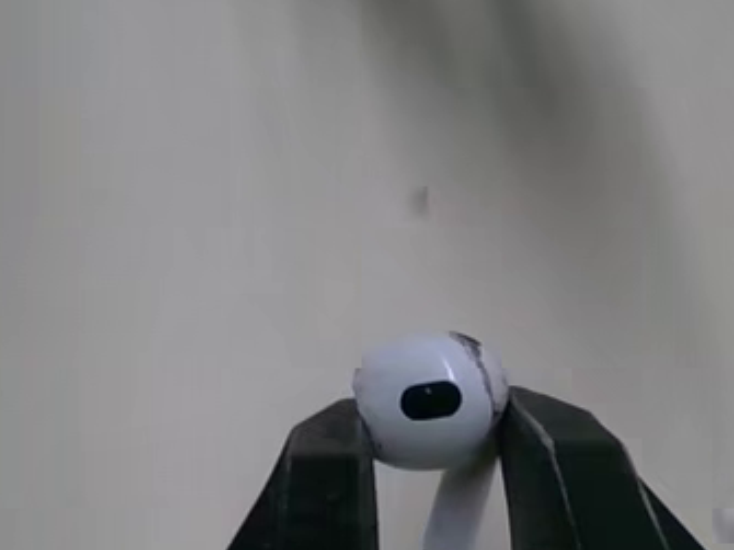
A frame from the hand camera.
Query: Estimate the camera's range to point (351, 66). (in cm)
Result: I'd estimate 23.9 centimeters.
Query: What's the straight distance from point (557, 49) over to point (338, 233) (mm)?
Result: It's about 85 millimeters.
